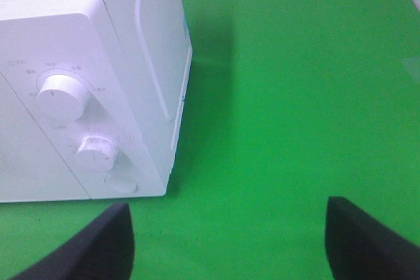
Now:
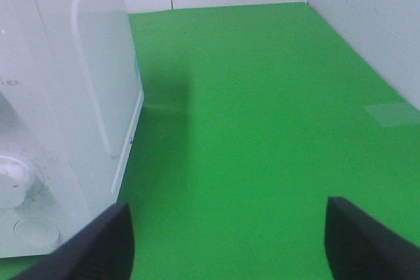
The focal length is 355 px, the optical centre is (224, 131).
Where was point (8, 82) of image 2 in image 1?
[98, 89]
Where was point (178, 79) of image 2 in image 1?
[224, 28]
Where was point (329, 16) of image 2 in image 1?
out of view
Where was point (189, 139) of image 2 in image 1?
[233, 95]
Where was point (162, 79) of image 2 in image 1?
[209, 28]
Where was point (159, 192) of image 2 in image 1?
[209, 146]
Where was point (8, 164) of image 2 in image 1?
[100, 141]
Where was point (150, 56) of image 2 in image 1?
[197, 1]
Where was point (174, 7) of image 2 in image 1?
out of view
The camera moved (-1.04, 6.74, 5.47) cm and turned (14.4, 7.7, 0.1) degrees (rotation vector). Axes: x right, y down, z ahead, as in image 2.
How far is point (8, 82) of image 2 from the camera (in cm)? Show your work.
Match in image 1: (98, 89)
Lens distortion: small
With the camera's turn undone = (98, 89) rotated by (-14.4, -7.7, -0.1) degrees = (41, 179)
Disparity in y = 179 − 82 = 97 px
Pixels from centre = 179 − 131 = 48 px
Depth = (focal length × move down − pixels from centre × move ahead) ÷ disparity = (355 × 6.74 − 48 × 5.47) ÷ 97 = (2392.7 − 262.56) ÷ 97 = 2130.14 ÷ 97 = 22.0 cm
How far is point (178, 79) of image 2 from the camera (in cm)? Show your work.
Match in image 1: (224, 28)
Lens distortion: small
With the camera's turn undone = (224, 28) rotated by (-14.4, -7.7, -0.1) degrees = (177, 120)
Disparity in y = 120 − 79 = 41 px
Pixels from centre = 120 − 131 = -11 px
Depth = (focal length × move down − pixels from centre × move ahead) ÷ disparity = (355 × 6.74 − (-11) × 5.47) ÷ 41 = (2392.7 − (-60.17)) ÷ 41 = 2452.87 ÷ 41 = 59.8 cm
